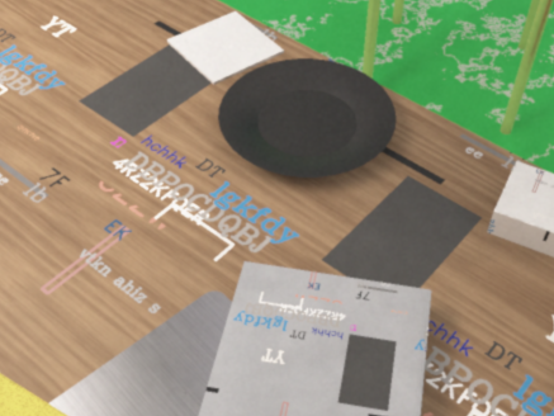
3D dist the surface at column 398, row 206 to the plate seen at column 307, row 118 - 14 centimetres
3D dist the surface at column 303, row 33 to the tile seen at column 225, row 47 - 138 centimetres
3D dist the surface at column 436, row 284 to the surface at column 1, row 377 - 33 centimetres
